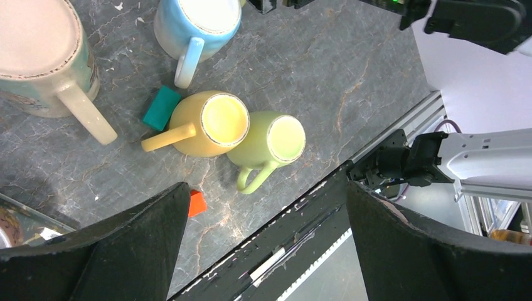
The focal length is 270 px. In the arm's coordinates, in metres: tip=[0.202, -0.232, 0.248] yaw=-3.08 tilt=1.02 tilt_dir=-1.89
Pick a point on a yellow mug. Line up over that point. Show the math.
Yellow mug: at (209, 120)
Spot straight below the gripper: (172, 170)
Gap right in the picture ≈ 0.014 m
Gap up in the picture ≈ 0.053 m
Picture right, in the arm's axes = (cos(yaw), sin(yaw)) = (cos(-3.08), sin(-3.08)) = (-0.998, -0.062)
Picture up, in the arm's axes = (-sin(yaw), cos(yaw)) = (0.062, -0.998)
Move = gap right × picture right + gap up × picture up = 0.014 × (-0.998, -0.062) + 0.053 × (0.062, -0.998) = (-0.011, -0.054) m
Target = tip + move = (0.202, -0.232) + (-0.011, -0.054) = (0.191, -0.286) m
Distance to move = √((-0.011)² + (-0.054)²) = 0.055 m
Lined up before moving (within 0.02 m)? 0.055 ≥ 0.02, so no
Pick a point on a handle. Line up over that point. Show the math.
Handle: at (189, 59)
Spot straight below the gripper: (172, 170)
Gap right in the picture ≈ 0.003 m
Gap up in the picture ≈ 0.125 m
Picture right, in the arm's axes = (cos(yaw), sin(yaw)) = (cos(-3.08), sin(-3.08)) = (-0.998, -0.062)
Picture up, in the arm's axes = (-sin(yaw), cos(yaw)) = (0.062, -0.998)
Move = gap right × picture right + gap up × picture up = 0.003 × (-0.998, -0.062) + 0.125 × (0.062, -0.998) = (0.005, -0.125) m
Target = tip + move = (0.202, -0.232) + (0.005, -0.125) = (0.207, -0.357) m
Distance to move = √(0.005² + (-0.125)²) = 0.125 m
Lined up before moving (within 0.02 m)? 0.125 ≥ 0.02, so no
